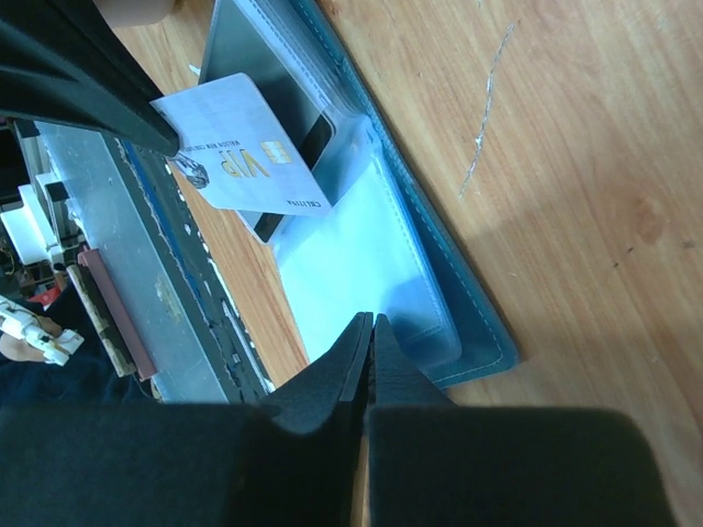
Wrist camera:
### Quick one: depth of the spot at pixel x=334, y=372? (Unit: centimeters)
About 9.5 cm from the camera.

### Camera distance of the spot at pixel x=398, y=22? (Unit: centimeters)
Estimated at 12.1 cm.

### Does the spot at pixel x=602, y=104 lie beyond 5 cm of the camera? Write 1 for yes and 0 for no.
1

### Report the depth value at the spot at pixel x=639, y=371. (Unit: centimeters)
It's about 10.0 cm away.

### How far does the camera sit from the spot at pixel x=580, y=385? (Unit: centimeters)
The camera is 11.5 cm from the spot at pixel x=580, y=385.

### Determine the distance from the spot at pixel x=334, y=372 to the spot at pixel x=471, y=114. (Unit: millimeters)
approx 69 mm

